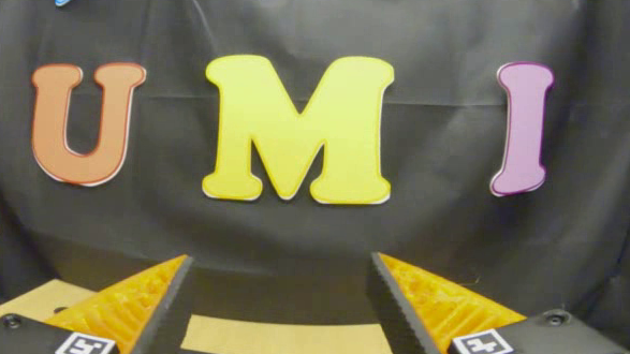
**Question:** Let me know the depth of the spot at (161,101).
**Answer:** 65.4 centimeters

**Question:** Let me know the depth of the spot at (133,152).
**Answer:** 66.0 centimeters

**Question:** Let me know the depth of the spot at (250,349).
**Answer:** 67.2 centimeters

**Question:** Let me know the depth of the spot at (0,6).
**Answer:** 56.7 centimeters

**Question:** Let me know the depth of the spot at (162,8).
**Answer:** 64.1 centimeters

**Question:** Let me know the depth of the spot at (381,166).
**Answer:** 66.6 centimeters

